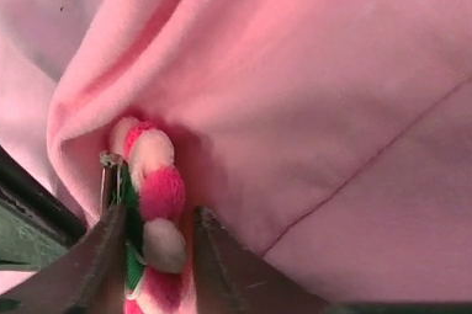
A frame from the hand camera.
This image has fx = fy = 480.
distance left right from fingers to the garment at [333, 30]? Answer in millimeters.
37 to the right
